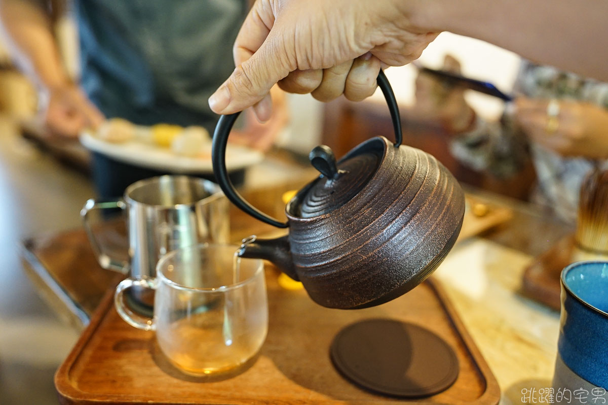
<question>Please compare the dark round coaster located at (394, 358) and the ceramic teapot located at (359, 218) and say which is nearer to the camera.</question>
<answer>ceramic teapot</answer>
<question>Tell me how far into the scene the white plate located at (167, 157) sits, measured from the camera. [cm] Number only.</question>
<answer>95.8</answer>
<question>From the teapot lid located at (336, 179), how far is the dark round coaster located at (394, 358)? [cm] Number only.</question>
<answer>15.5</answer>
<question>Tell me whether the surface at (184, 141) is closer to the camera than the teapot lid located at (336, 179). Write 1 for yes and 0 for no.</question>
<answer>0</answer>
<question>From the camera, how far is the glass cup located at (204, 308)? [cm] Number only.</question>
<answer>45.4</answer>
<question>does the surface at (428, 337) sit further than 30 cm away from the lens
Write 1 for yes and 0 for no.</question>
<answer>1</answer>
